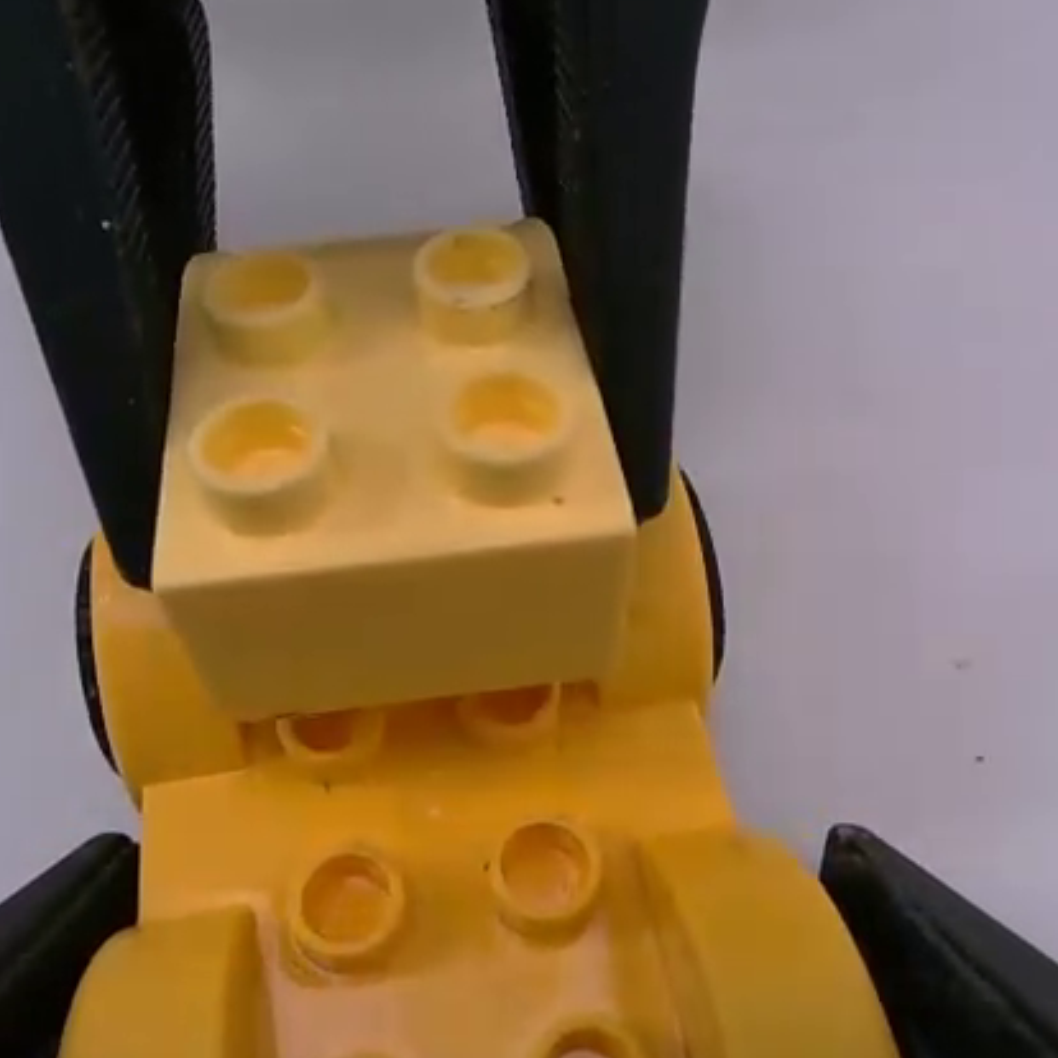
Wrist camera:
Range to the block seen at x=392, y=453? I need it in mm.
It's 73 mm away.

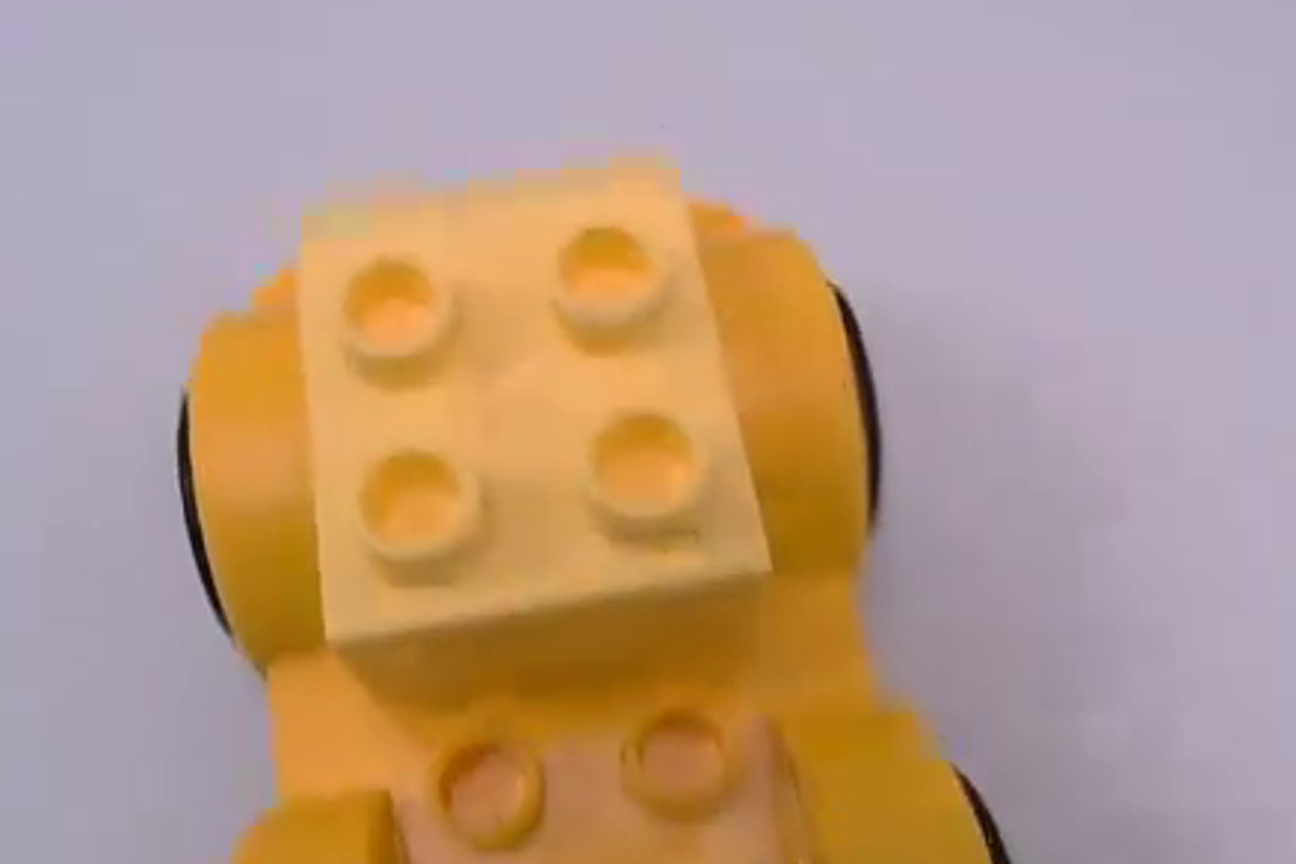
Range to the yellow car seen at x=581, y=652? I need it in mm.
It's 92 mm away.

